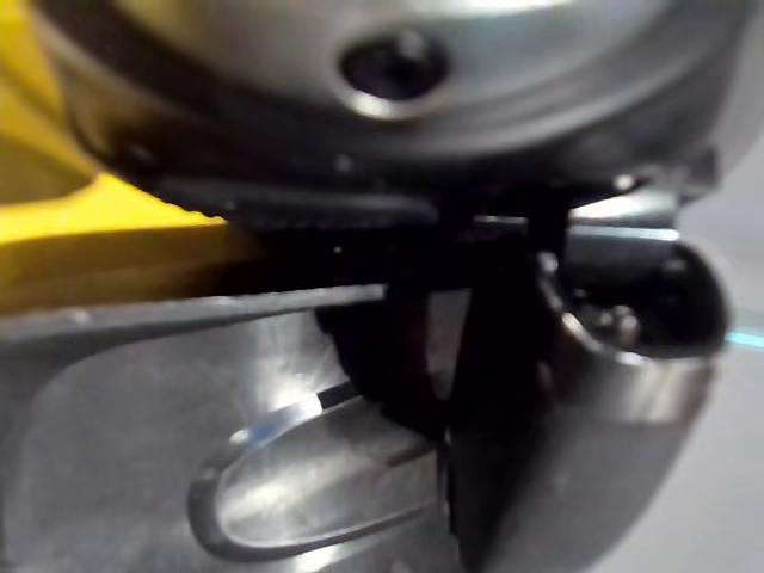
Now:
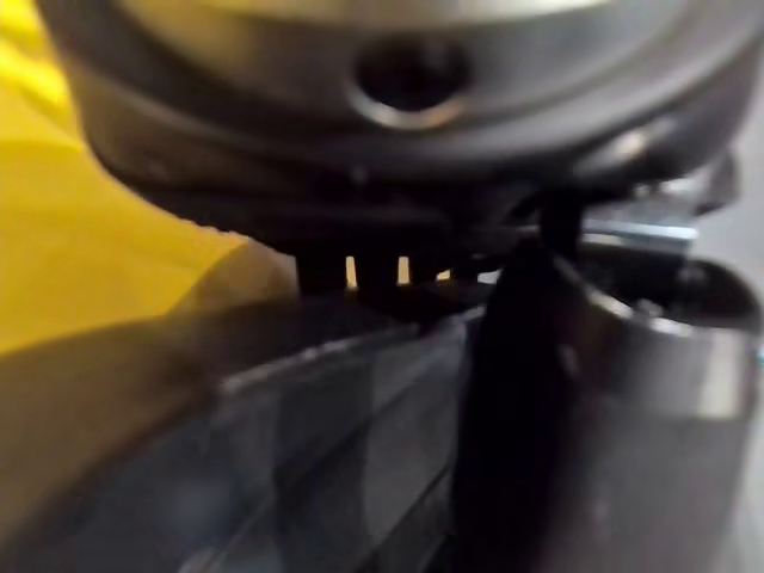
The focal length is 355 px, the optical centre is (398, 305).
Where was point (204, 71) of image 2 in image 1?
on the gripper
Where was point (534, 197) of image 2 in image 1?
on the gripper
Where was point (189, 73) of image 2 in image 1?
on the gripper
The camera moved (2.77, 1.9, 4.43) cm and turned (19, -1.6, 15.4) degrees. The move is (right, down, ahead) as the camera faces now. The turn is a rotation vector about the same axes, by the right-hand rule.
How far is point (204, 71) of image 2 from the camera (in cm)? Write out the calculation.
Same point in image 1: it moves with the camera, so can't triangulate
Estimated depth ≈ 3.4 cm
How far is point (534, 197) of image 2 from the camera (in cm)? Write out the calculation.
Same point in image 1: it moves with the camera, so can't triangulate
Estimated depth ≈ 4.5 cm
